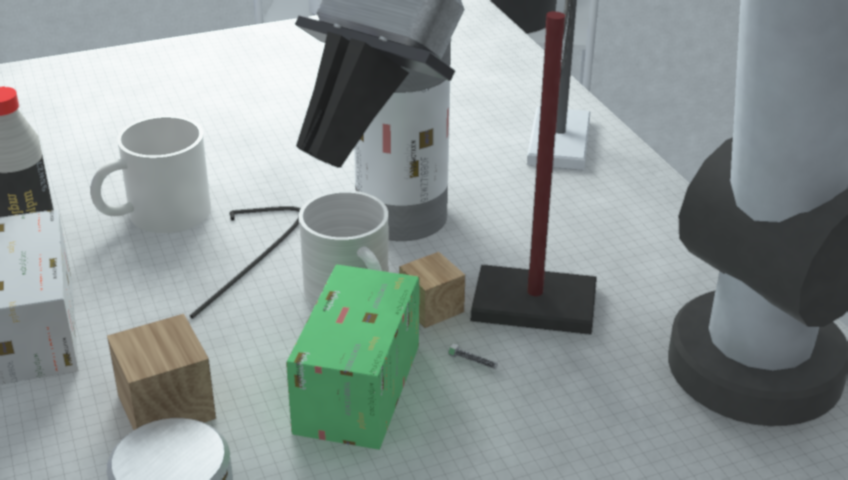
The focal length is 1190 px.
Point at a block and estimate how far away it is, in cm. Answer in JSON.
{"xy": [162, 372], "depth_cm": 86.7}
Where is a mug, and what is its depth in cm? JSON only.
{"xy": [160, 179], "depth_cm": 108.8}
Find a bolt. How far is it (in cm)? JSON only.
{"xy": [470, 356], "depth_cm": 96.7}
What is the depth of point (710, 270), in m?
1.078
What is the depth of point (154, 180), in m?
1.088
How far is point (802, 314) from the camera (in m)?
0.842
